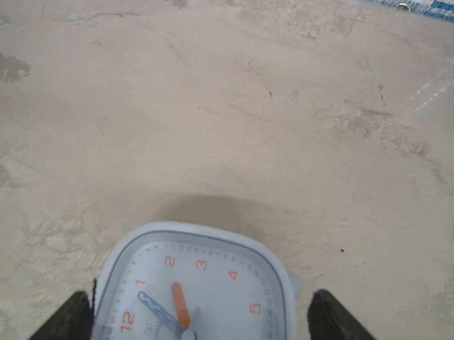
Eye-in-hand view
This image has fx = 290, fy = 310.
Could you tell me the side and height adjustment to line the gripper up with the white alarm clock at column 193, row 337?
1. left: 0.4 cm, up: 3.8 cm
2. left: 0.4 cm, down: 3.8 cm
2.
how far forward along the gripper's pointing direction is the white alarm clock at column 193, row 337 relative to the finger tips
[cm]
1.5 cm.
